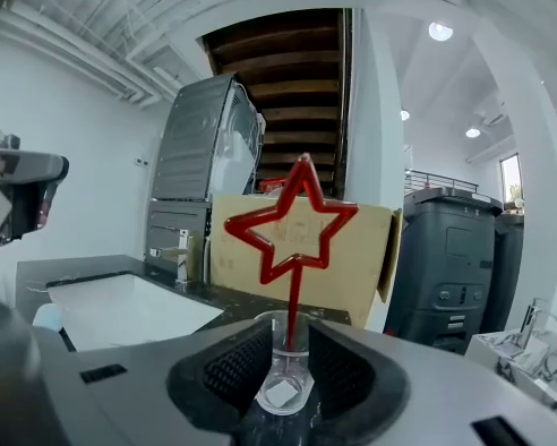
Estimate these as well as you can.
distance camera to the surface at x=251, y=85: 1611 mm
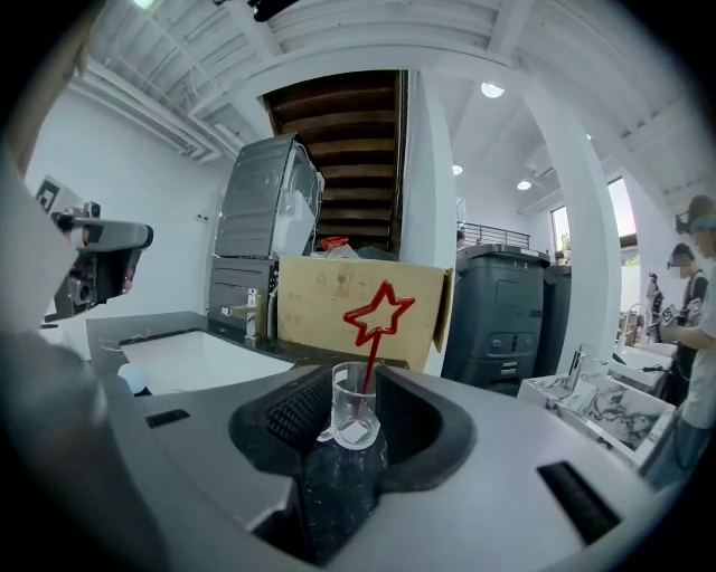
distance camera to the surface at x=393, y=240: 2406 mm
